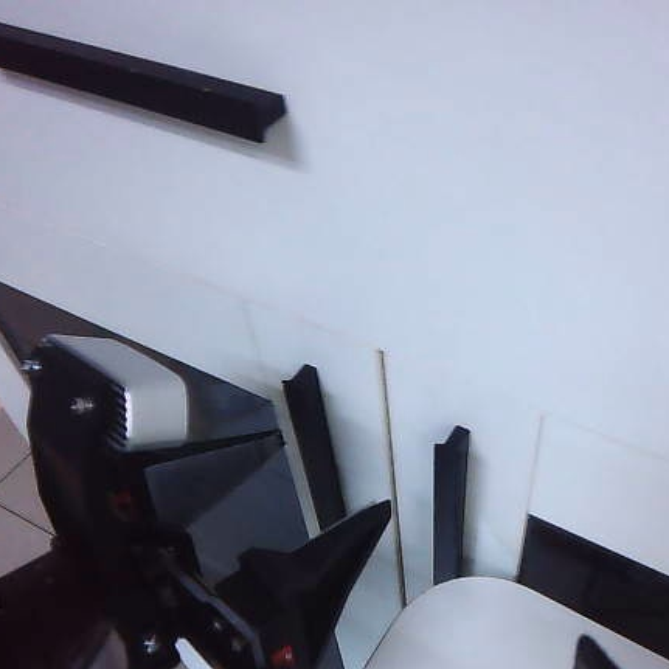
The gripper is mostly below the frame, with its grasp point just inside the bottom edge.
gap between jaw tips and the drawer handle at (228,107)? Answer: 17.7 cm
